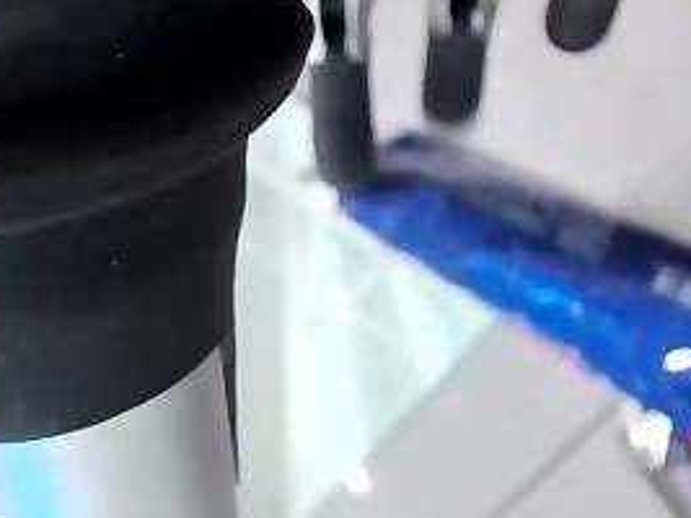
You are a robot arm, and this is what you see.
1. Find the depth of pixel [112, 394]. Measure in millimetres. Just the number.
81
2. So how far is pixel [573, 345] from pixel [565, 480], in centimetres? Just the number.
82
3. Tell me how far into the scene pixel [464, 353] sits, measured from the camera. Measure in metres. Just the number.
0.89
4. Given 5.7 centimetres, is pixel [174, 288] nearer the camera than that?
No.
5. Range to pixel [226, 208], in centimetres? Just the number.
8
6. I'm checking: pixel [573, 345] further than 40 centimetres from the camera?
No.
